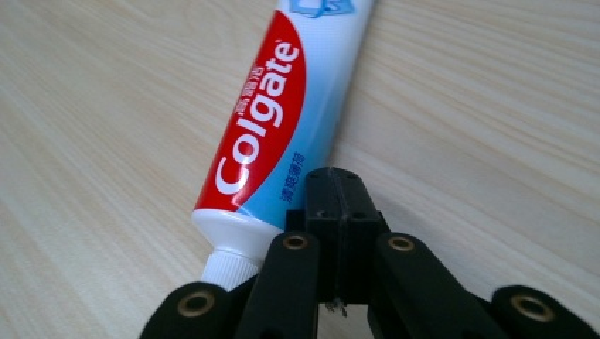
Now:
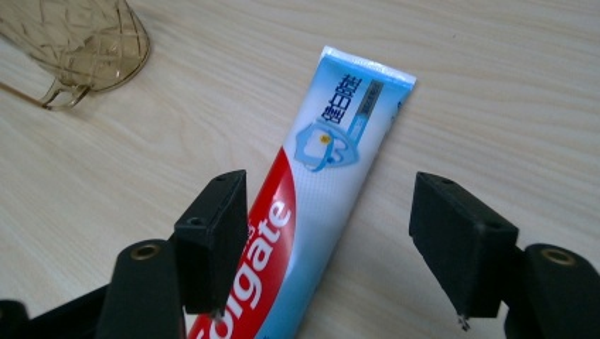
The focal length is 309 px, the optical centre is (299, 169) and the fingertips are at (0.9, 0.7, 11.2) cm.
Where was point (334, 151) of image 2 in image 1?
[330, 3]
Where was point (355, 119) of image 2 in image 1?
out of view
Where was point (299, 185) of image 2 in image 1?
[301, 29]
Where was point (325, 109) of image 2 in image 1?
out of view
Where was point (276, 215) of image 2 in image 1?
[283, 53]
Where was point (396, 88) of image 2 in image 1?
out of view
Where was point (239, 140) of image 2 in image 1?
[244, 18]
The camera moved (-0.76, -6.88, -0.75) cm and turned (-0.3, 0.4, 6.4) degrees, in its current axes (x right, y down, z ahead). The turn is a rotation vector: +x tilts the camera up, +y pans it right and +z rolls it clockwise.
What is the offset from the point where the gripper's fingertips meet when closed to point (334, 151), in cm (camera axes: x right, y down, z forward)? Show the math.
Match in image 1: (330, 3)
Lens distortion: small
With the camera's turn undone = (330, 3) rotated by (0.3, -0.4, -6.4) degrees = (309, -1)
Disparity in y = -1 - 151 = -152 px
Pixels from centre = -1 - 169 = -170 px
Depth = (focal length × move down - pixels from centre × move ahead) / disparity = (309 × (-6.88) - (-170) × (-0.75)) / (-152) = (-2125.92 - 127.5) / (-152) = -2253.42 / (-152) = 14.8 cm
Right of the camera = (x - centre x) × depth / focal length = (334 - 299) × 14.8 / 309 = 1.7 cm
Down from the camera = (y - centre y) × depth / focal length = (151 - 169) × 14.8 / 309 = -0.9 cm
From the fingertips = (right, down, depth) - fingertips = (1.7, -0.9, 14.8) - (0.9, 0.7, 11.2) = (0.8, -1.6, 3.6) cm
Is that point where the fingertips would close? no
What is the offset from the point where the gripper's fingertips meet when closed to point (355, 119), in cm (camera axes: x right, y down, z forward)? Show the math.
Match in image 1: out of view, so can't triangulate
Estimated depth ≈ 16.1 cm
Right of the camera = (x - centre x) × depth / focal length = (355 - 299) × 16.1 / 309 = 2.9 cm
Down from the camera = (y - centre y) × depth / focal length = (119 - 169) × 16.1 / 309 = -2.6 cm
From the fingertips = (right, down, depth) - fingertips = (2.9, -2.6, 16.1) - (0.9, 0.7, 11.2) = (2.0, -3.3, 4.9) cm
Is that point where the fingertips would close? no
